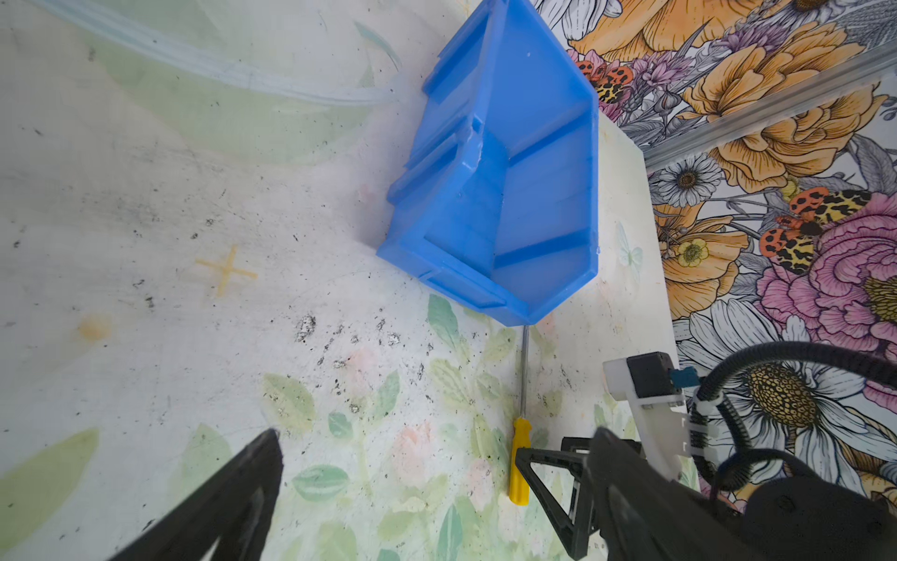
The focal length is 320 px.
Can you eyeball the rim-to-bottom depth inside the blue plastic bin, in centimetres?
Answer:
About 11 centimetres
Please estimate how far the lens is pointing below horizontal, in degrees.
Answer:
About 49 deg
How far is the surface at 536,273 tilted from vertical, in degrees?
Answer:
About 1 deg
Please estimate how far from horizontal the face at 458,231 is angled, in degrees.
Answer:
About 0 deg
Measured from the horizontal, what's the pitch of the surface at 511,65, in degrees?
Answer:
About 86 deg
